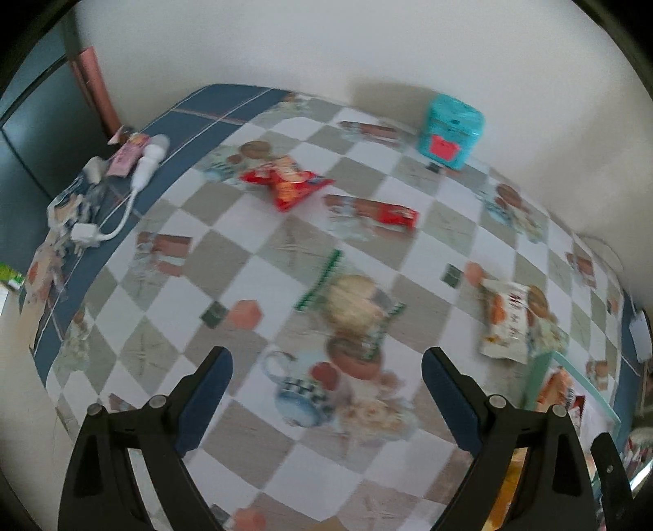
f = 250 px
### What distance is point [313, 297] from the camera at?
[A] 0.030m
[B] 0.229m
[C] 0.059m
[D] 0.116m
[B]

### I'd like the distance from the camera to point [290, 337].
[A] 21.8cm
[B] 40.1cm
[A]

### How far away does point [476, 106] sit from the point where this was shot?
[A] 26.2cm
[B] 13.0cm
[A]

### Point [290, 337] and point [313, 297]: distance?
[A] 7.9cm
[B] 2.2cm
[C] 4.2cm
[C]

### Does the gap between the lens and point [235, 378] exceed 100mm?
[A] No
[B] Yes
[B]

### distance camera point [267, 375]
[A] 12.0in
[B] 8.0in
[B]

